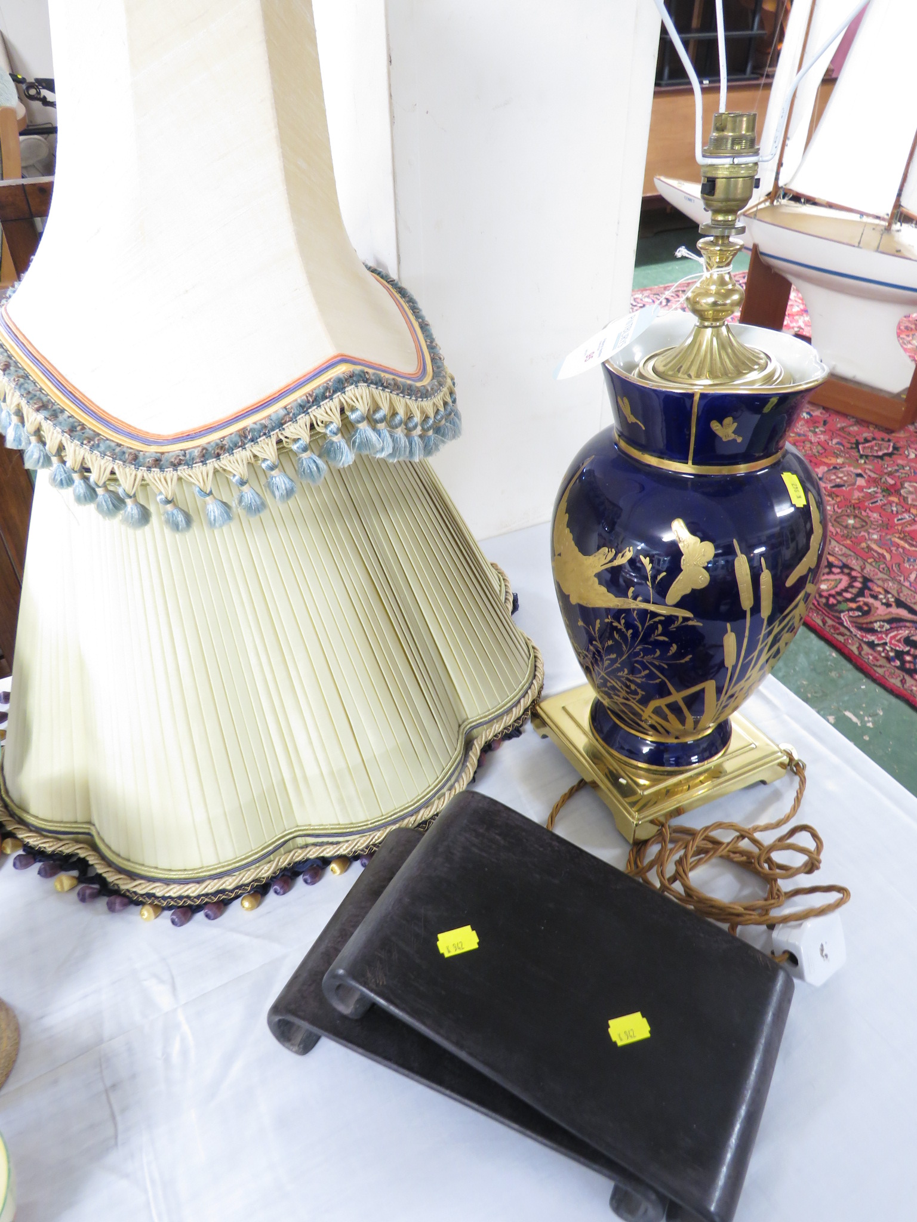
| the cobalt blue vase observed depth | 23.1 inches |
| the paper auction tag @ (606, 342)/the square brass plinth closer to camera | the paper auction tag |
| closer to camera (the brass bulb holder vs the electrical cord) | the brass bulb holder |
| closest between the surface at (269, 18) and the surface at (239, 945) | the surface at (269, 18) |
